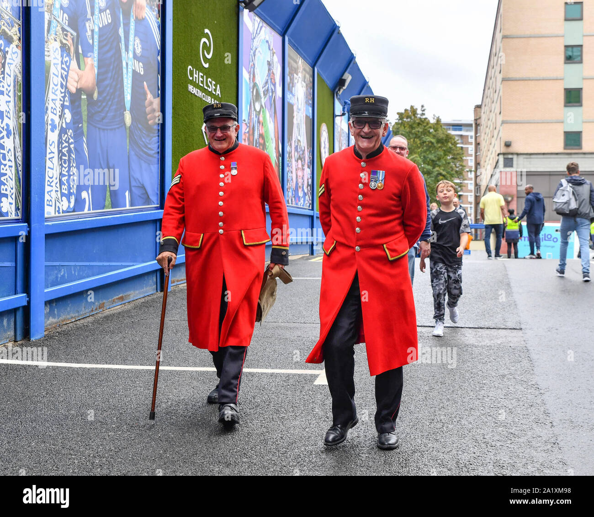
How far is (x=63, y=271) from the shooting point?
23.1 feet

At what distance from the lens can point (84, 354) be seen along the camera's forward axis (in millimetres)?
5883

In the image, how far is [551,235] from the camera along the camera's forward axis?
69.7 feet

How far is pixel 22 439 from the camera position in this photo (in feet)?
12.3

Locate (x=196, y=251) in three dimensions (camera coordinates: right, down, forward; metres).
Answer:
(-0.63, -0.04, 4.35)

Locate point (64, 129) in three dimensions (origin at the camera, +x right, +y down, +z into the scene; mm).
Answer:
(-2369, -1309, 7027)

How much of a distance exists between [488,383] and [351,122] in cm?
241

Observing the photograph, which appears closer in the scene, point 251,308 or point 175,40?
point 251,308

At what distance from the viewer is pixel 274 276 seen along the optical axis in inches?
176

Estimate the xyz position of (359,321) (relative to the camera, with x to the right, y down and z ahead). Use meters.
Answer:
(0.35, 0.35, 3.82)

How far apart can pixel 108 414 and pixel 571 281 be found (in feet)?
29.9

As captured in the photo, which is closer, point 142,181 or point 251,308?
point 251,308

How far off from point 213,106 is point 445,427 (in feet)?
7.83

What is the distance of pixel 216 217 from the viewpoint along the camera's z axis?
14.2 ft

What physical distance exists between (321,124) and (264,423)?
1787 cm

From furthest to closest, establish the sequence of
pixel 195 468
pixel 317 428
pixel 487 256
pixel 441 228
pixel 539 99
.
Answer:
pixel 539 99 → pixel 487 256 → pixel 441 228 → pixel 317 428 → pixel 195 468

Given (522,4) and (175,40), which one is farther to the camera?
(522,4)

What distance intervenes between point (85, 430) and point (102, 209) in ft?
14.7

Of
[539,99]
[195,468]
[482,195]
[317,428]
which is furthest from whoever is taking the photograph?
[482,195]

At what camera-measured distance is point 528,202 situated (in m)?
17.6

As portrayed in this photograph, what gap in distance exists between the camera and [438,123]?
53719 millimetres

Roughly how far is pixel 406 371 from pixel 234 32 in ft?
29.1

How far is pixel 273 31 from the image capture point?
15078 mm
